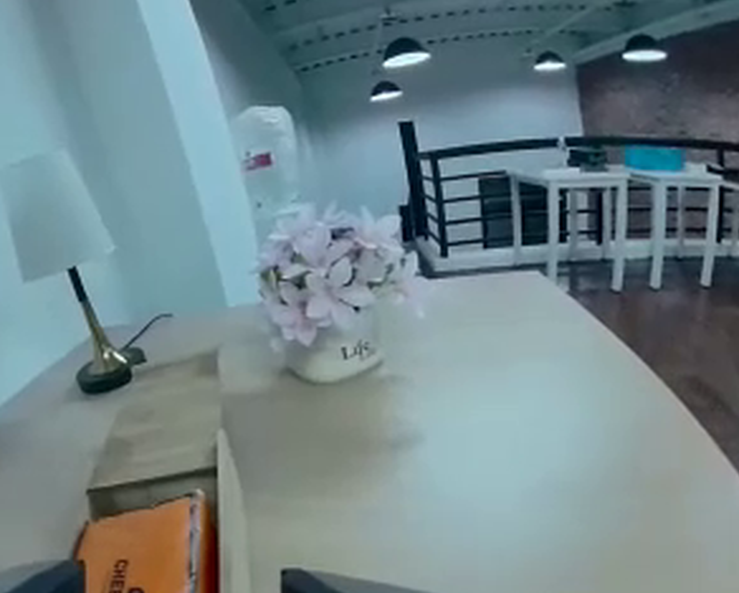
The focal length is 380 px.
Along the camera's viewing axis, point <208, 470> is 22.5 cm out.
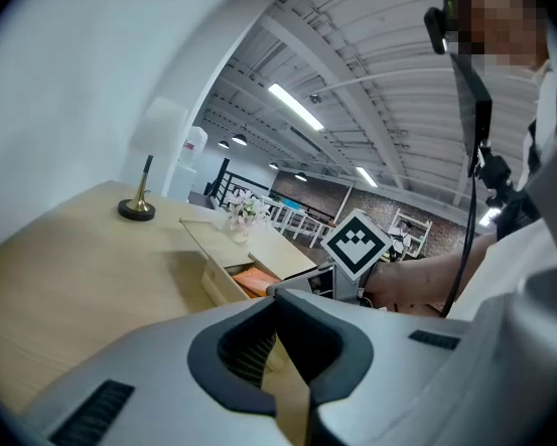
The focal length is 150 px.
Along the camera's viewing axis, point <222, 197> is 329.1 cm out.
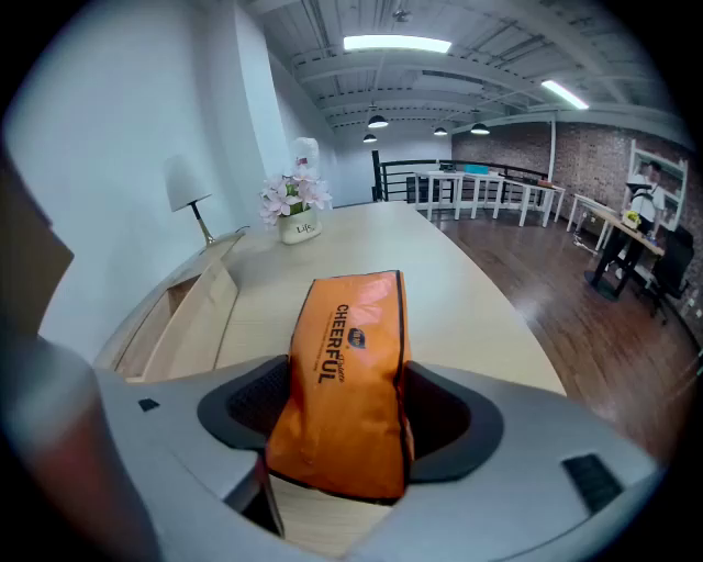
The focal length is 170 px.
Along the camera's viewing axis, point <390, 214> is 51.9 cm out.
